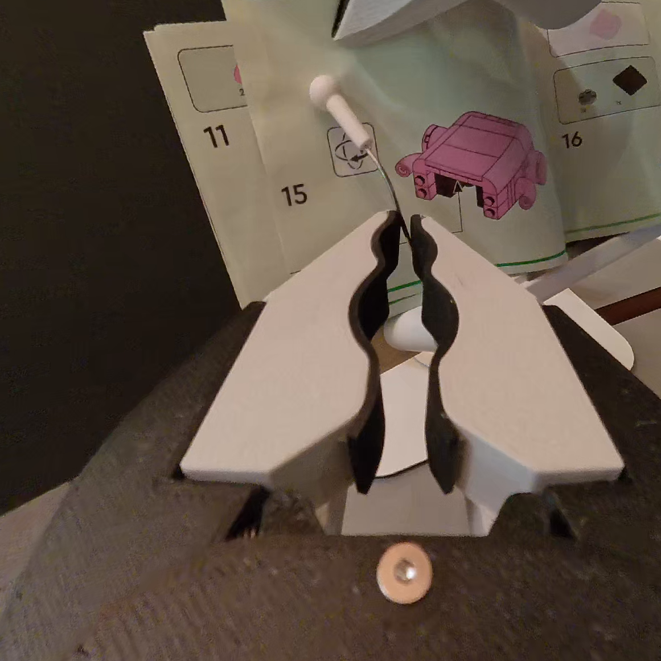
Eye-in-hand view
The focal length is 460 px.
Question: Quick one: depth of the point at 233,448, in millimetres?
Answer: Roughly 74 millimetres.

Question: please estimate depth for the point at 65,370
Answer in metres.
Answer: 0.138 metres.

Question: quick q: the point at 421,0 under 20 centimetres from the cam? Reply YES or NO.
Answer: YES

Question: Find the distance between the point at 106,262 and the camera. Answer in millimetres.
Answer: It's about 134 millimetres away.

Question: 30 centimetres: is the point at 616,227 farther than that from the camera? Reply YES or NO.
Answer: NO

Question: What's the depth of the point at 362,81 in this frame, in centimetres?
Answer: That's 13.6 centimetres.

